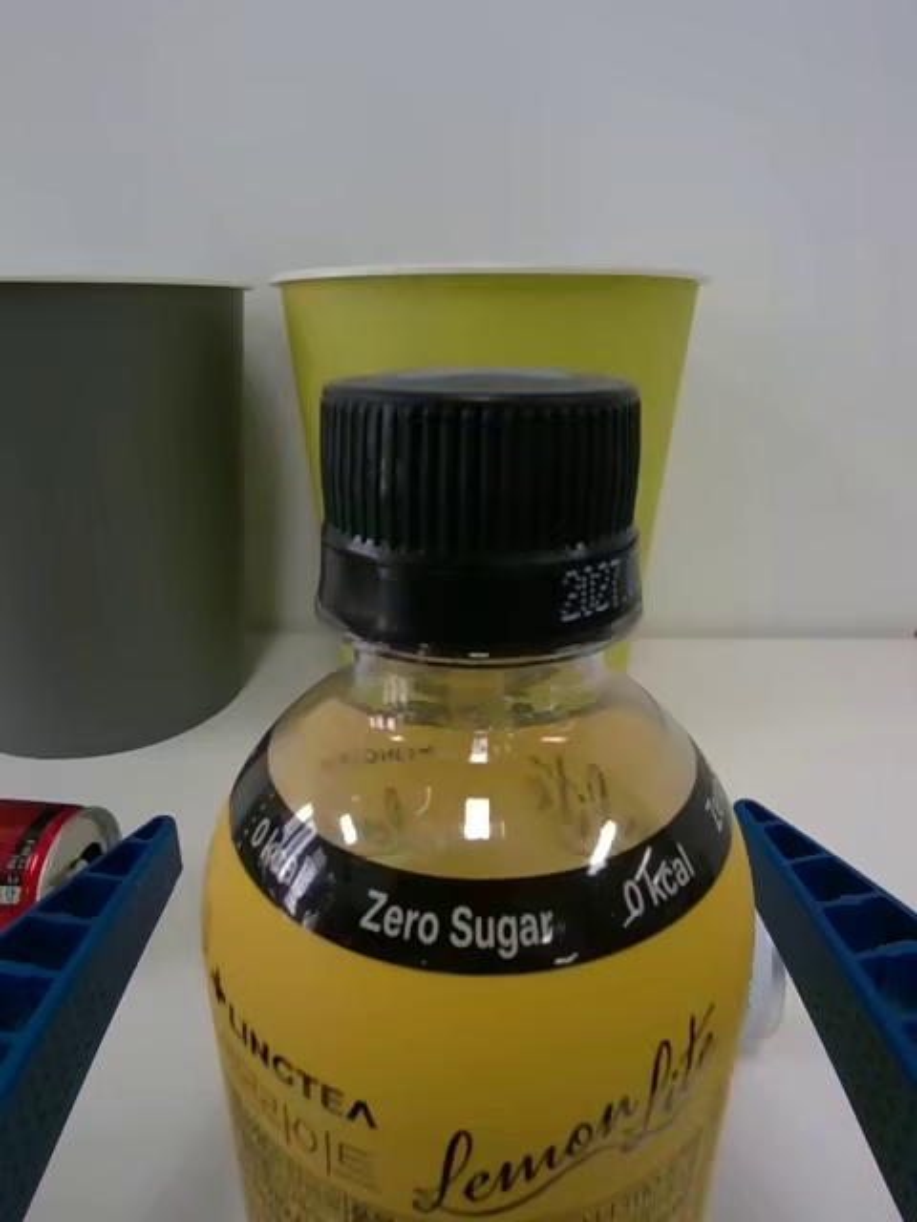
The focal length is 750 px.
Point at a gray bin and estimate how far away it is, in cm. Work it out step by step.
Position in the image: (121, 514)
Opposite edges: (127, 283), (127, 749)
Span in pixels = 749 - 283 = 466 px
Physical span ≈ 22.9 cm
Distance = focal length × physical span / span in pixels = 750 × 22.9 / 466 = 36.9 cm
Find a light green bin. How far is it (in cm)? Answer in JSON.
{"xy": [488, 321], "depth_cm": 27.8}
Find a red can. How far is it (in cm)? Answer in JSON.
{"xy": [42, 852], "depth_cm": 24.7}
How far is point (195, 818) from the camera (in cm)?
34.3
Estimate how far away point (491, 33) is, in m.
0.388
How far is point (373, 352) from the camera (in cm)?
29.7
